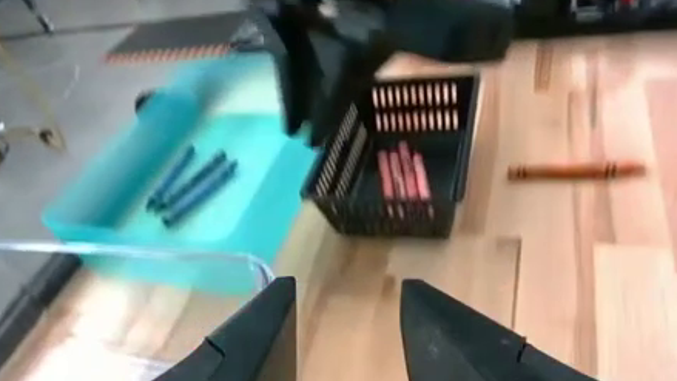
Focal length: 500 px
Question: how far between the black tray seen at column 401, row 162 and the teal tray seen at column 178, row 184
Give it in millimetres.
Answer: 218 millimeters

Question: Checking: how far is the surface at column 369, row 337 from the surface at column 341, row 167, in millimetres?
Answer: 147 millimeters

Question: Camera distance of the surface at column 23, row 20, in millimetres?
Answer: 4041 millimeters

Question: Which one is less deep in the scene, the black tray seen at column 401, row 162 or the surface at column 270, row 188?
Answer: The surface at column 270, row 188

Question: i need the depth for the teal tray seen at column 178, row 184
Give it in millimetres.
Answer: 483 millimeters

